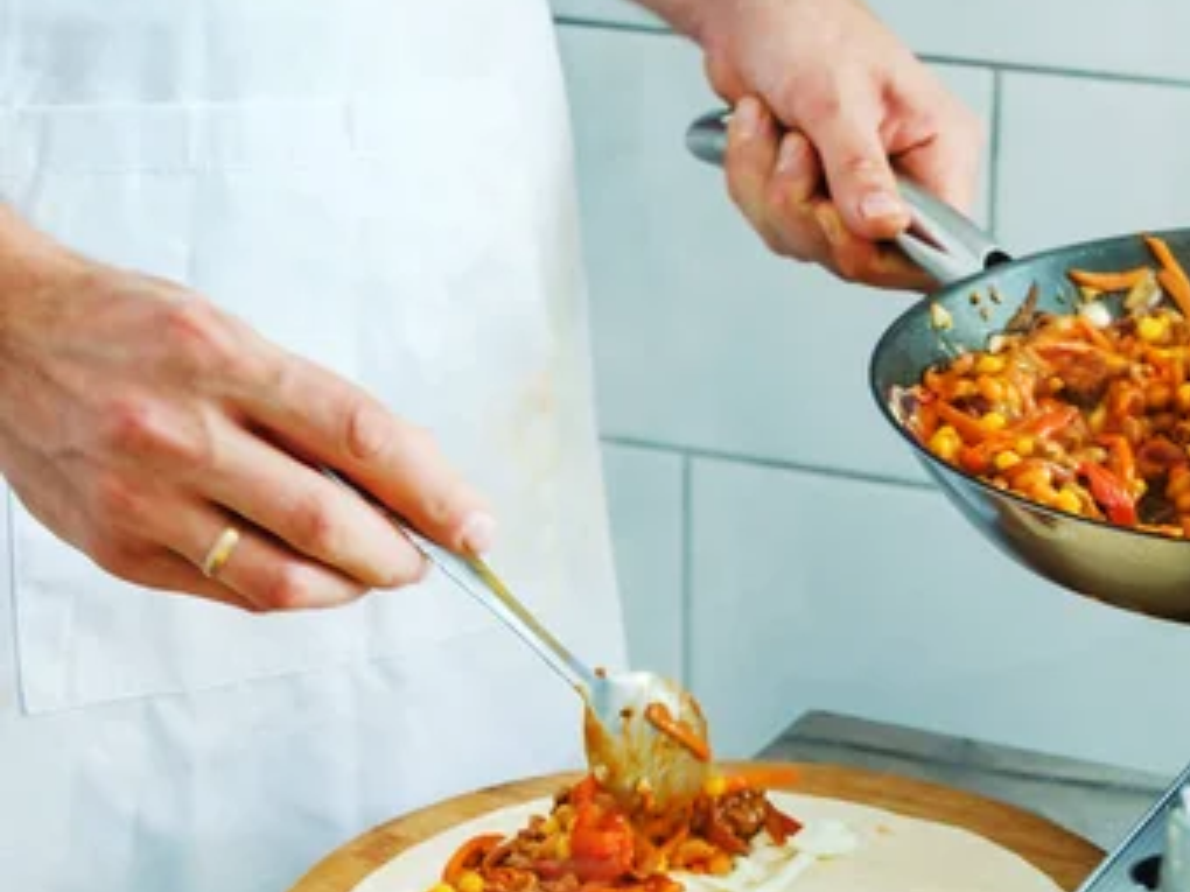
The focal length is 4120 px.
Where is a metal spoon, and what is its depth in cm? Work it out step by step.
Location: (614, 701)
Endpoints: (337, 477), (701, 785)
Apparent size = sqrt((701 - 337)^2 + (785 - 477)^2) = 477 px
Physical size ≈ 17.9 cm
Depth = focal length * physical size / apparent size = 4120 * 17.9 / 477 = 154.6 cm
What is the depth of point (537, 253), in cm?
170.9
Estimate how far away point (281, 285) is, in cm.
160.7
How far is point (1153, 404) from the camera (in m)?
1.502
